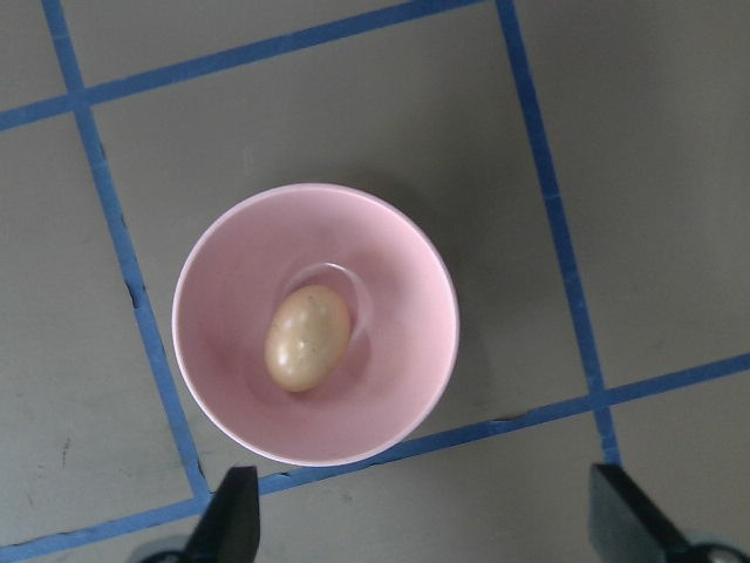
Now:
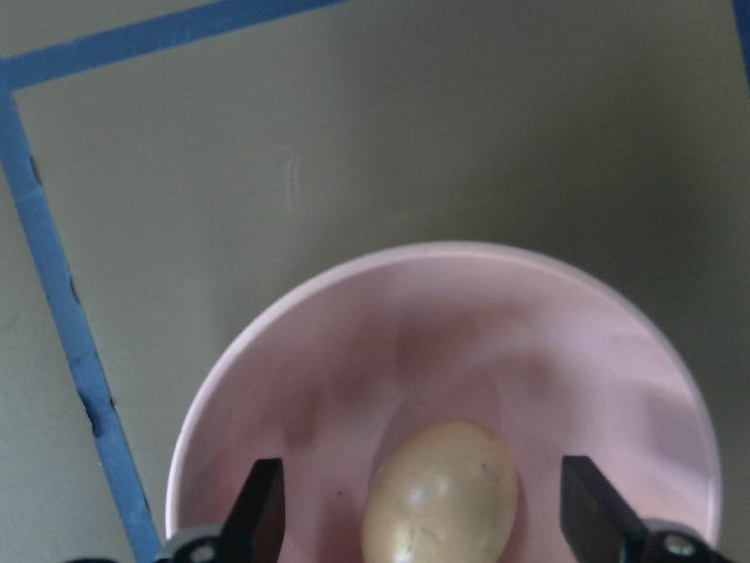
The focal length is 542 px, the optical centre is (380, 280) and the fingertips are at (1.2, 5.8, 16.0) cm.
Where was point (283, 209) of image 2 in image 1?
[244, 174]
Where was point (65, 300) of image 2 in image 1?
[118, 226]
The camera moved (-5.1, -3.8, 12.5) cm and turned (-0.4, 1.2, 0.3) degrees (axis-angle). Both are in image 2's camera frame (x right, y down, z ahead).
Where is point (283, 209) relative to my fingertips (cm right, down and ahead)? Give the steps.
Match in image 1: (244, 174)
Lens distortion: small
Without the rotation = (244, 174) rotated by (0.4, -1.2, -0.3) degrees = (231, 170)
Parallax in x = 231 - 283 = -52 px
Pixels from centre = 231 - 380 = -149 px
Depth = (focal length * move right - pixels from centre * move ahead) / parallax = (542 * (-5.1) - (-149) * 12.5) / (-52) = (-2764.2 - (-1862.5)) / (-52) = -901.7 / (-52) = 17.3 cm
Right of the camera = (x - centre x) * depth / focal length = (283 - 380) * 17.3 / 542 = -3.1 cm
Down from the camera = (y - centre y) * depth / focal length = (209 - 280) * 17.3 / 542 = -2.3 cm
Offset = (right, down, depth) - fingertips = (-3.1, -2.3, 17.3) - (1.2, 5.8, 16.0) = (-4.3, -8.1, 1.3) cm
Is that point where the fingertips would close? no
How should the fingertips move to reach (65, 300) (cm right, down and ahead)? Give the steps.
Match in image 1: (118, 226)
Lens distortion: small
Without the rotation = (118, 226) rotated by (0.4, -1.2, -0.3) degrees = (103, 223)
Parallax in y = 223 - 300 = -77 px
Pixels from centre = 223 - 280 = -57 px
Depth = (focal length * move down - pixels from centre * move ahead) / parallax = (542 * (-3.8) - (-57) * 12.5) / (-77) = (-2059.6 - (-712.5)) / (-77) = -1347.1 / (-77) = 17.5 cm
Right of the camera = (x - centre x) * depth / focal length = (65 - 380) * 17.5 / 542 = -10.2 cm
Down from the camera = (y - centre y) * depth / focal length = (300 - 280) * 17.5 / 542 = 0.6 cm
Offset = (right, down, depth) - fingertips = (-10.2, 0.6, 17.5) - (1.2, 5.8, 16.0) = (-11.4, -5.2, 1.5) cm
Is that point where the fingertips would close? no
